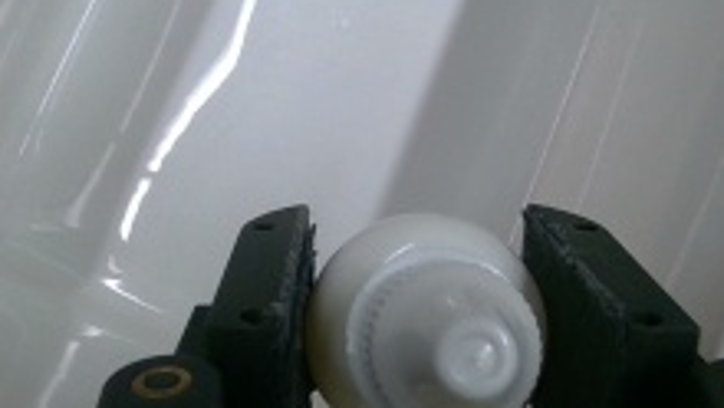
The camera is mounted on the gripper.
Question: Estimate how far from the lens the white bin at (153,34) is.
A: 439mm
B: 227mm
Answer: B

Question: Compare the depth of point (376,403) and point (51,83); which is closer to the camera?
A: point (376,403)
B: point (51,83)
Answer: A

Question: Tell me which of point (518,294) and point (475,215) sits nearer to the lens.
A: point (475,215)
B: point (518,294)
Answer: B

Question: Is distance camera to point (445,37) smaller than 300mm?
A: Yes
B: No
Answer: A

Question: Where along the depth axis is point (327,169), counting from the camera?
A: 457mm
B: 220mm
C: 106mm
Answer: B

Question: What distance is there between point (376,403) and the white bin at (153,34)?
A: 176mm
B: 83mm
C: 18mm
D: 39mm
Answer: A

